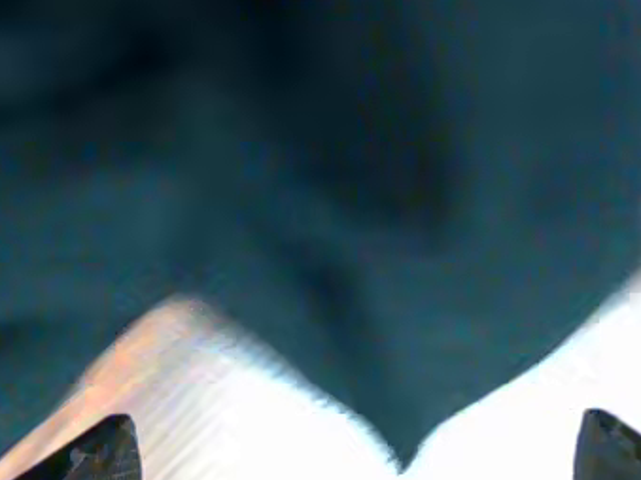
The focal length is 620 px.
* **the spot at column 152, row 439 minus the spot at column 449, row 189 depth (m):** 0.03
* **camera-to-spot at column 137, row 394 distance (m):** 0.19
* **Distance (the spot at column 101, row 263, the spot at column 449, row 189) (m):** 0.10
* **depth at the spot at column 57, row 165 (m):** 0.17
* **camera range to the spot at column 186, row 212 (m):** 0.17
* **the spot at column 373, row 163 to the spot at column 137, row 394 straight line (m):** 0.10
